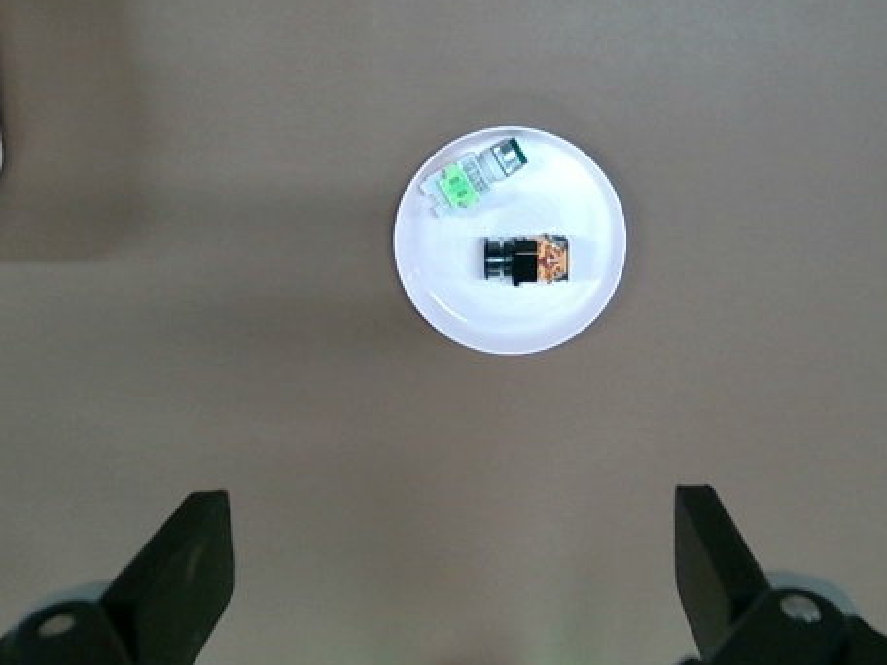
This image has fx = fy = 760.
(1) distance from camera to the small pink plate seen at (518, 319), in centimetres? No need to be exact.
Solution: It's about 63 cm away.
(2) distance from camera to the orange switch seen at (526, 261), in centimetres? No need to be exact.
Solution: It's about 60 cm away.
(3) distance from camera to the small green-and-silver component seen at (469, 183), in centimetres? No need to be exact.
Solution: It's about 58 cm away.
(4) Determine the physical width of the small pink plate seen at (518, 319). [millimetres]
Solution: Somewhere near 185 mm.
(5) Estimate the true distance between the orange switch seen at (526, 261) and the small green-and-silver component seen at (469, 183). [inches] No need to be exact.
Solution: Straight line: 3 in.
